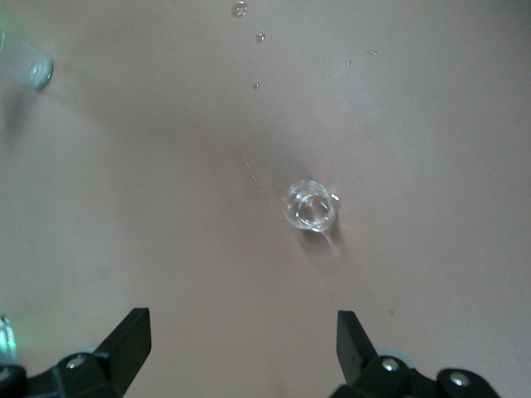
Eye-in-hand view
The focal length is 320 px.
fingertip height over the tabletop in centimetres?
20.6 centimetres.

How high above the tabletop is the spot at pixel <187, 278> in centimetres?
0.0 centimetres.

